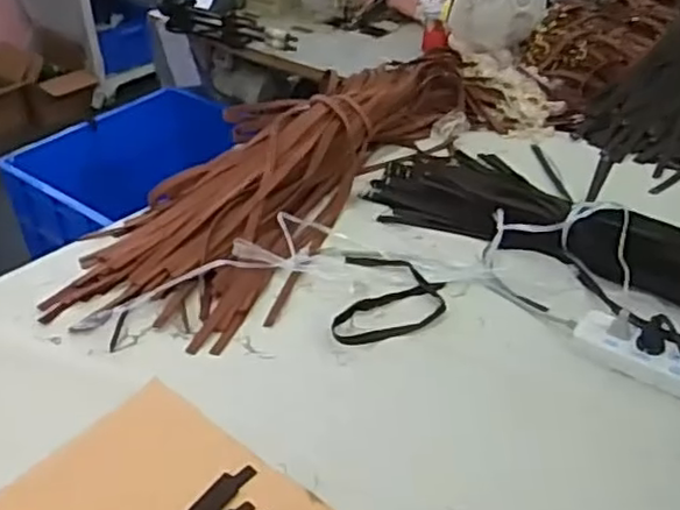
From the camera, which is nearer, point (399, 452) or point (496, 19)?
point (399, 452)

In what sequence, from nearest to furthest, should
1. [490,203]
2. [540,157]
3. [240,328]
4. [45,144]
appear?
1. [240,328]
2. [490,203]
3. [540,157]
4. [45,144]

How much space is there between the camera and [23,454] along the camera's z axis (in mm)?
947

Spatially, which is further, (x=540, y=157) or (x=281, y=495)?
(x=540, y=157)

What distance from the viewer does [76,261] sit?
120.1 centimetres

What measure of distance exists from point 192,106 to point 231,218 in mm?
1128

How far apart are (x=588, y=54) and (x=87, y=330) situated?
1.175 meters

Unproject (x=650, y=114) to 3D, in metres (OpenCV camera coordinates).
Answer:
(0.596, -0.270, 1.459)

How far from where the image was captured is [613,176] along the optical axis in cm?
140.9

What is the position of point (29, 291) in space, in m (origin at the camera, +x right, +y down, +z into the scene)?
(-0.474, 0.056, 1.140)

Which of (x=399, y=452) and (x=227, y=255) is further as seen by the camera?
(x=227, y=255)

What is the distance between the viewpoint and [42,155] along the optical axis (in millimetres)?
1932

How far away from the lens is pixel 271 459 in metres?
0.880

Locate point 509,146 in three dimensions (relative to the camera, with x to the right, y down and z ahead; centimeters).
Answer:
(33.2, -21.3, 148.3)

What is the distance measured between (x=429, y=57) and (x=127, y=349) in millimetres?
953

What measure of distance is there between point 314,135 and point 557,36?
0.687 meters

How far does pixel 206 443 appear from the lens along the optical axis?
908mm

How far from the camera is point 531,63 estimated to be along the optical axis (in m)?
1.687

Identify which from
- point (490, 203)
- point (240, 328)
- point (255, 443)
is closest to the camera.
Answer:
point (255, 443)

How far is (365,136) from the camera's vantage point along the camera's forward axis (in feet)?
4.501

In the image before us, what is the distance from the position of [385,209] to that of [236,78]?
105.2 centimetres

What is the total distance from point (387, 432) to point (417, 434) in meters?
0.036

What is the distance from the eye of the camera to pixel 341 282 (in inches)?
43.77
